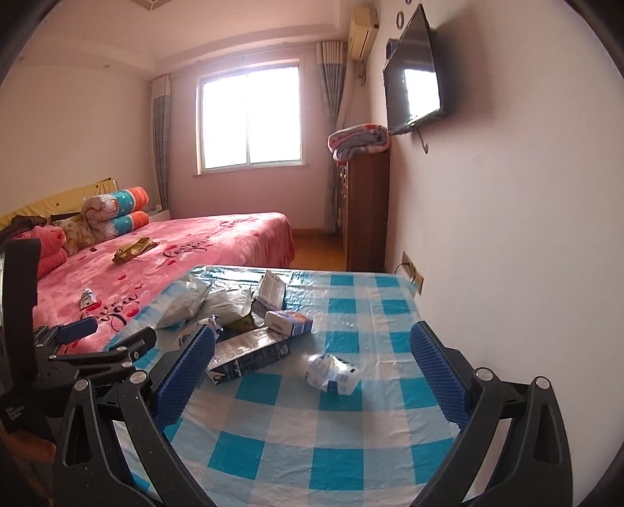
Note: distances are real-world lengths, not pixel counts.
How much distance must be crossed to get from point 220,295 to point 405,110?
103.5 cm

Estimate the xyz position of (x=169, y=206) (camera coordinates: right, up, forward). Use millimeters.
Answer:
(-2044, 736, 2902)

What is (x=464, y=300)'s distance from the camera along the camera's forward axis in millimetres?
639

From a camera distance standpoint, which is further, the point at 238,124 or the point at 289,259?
the point at 238,124

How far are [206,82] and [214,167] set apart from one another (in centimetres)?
128.9

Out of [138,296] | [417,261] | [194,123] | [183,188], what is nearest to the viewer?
[138,296]

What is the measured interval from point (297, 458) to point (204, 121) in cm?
349.3

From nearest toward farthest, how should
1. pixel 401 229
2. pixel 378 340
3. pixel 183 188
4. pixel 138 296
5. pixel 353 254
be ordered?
pixel 378 340 < pixel 138 296 < pixel 401 229 < pixel 353 254 < pixel 183 188

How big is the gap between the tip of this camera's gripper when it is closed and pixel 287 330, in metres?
0.238

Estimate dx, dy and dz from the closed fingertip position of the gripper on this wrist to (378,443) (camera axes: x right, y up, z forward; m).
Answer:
(0.072, -0.177, 0.080)

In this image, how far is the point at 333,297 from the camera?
51.9cm

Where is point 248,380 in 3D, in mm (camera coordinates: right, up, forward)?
(-94, -176, 304)

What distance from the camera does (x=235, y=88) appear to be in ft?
7.939

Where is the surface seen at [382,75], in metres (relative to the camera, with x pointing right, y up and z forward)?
(0.561, 1.507, 1.500)

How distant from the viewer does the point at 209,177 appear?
2.790 m

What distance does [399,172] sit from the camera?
135.4 centimetres

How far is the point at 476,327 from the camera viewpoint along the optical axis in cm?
55.4

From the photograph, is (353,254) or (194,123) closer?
(353,254)

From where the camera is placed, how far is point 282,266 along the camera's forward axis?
1750 mm

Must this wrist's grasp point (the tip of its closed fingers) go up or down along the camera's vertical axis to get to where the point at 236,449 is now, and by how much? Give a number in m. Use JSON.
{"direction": "down", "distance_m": 0.183}

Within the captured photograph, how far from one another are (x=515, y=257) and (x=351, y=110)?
8.440 ft

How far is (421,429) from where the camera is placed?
0.216 metres

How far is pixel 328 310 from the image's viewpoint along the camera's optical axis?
1.546ft

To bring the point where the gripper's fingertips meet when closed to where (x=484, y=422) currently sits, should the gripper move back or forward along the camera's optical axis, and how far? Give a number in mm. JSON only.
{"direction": "back", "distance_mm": 88}

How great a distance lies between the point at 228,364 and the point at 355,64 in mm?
3031

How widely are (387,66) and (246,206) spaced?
2357mm

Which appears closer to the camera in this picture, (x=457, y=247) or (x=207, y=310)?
(x=207, y=310)
